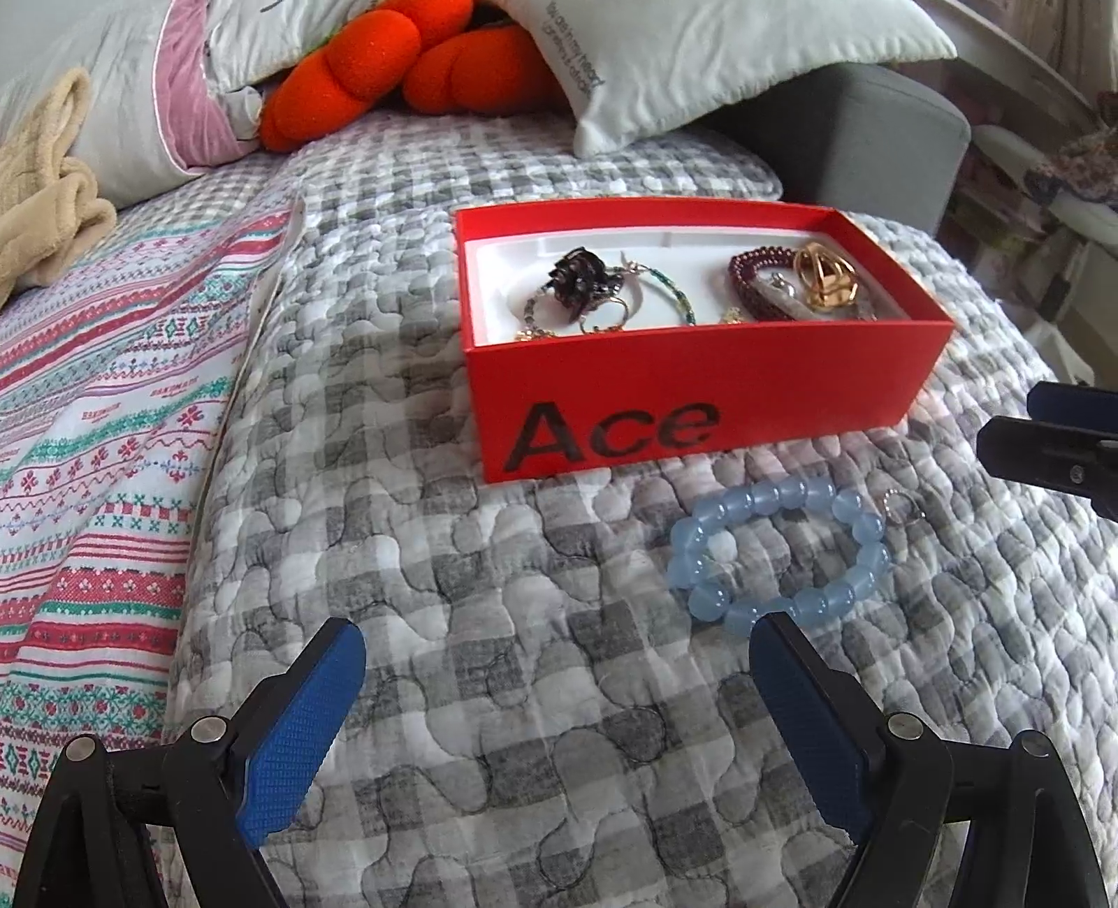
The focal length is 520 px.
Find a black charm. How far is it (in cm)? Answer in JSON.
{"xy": [580, 281], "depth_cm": 16.8}
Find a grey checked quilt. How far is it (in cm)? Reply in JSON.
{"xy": [545, 739], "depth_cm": 12.0}
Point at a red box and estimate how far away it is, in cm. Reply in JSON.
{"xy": [557, 405], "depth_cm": 15.0}
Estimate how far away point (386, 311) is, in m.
0.235
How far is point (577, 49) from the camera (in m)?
0.355
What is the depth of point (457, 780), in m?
0.112
